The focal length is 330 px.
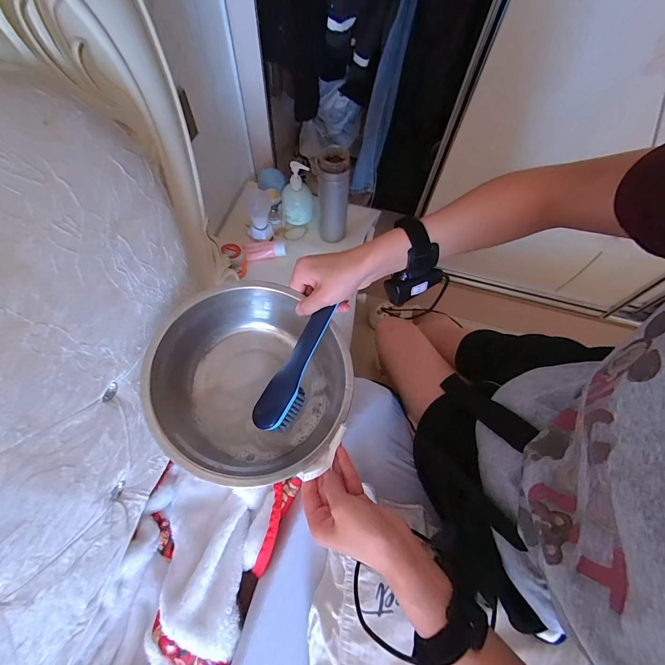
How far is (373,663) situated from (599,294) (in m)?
1.175

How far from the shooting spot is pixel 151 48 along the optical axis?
35.6 centimetres

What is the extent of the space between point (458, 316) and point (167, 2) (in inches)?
48.36

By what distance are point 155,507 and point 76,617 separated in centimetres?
14.1

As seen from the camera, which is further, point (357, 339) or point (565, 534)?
point (357, 339)

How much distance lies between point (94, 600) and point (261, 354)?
0.344 meters

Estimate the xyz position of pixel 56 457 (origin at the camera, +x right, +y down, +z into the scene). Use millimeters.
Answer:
(-261, 118, 314)

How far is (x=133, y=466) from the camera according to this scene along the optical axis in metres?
0.412

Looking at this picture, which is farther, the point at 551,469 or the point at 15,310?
the point at 551,469

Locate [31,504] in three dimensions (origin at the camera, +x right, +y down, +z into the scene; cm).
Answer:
(-27.2, 15.6, 30.0)

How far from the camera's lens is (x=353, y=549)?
295 millimetres

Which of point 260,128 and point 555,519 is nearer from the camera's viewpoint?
point 555,519

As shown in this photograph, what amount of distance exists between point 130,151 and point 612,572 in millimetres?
489

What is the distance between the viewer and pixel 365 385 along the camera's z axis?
57.1 centimetres

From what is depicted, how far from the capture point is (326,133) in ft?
3.491

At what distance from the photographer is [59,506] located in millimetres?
326

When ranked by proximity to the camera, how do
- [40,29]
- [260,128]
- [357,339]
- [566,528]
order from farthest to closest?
[357,339] → [260,128] → [40,29] → [566,528]

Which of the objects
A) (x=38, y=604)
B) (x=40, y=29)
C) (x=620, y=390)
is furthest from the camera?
(x=38, y=604)

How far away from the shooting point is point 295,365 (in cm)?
39.2

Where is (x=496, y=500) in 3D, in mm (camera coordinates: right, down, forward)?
(179, 184, 363)

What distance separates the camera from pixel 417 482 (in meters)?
0.513

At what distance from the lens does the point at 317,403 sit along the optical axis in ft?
1.375

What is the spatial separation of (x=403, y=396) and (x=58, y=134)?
1.784ft
